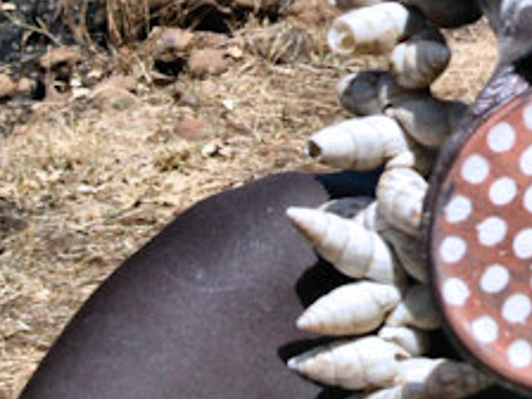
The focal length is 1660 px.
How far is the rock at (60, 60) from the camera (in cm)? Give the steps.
Edge pixels: (37, 61), (82, 61)
Actual size ≈ 13.6 cm
Size in pixels = 82 - 37 = 45 px
Distance = focal length · actual size / size in pixels = 1660 · 13.6 / 45 = 501.7 cm
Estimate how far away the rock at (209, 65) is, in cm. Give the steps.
Edge pixels: (185, 63), (229, 63)
Actual size ≈ 13.1 cm
Size in pixels = 229 - 185 = 44 px
Distance = focal length · actual size / size in pixels = 1660 · 13.1 / 44 = 494.2 cm
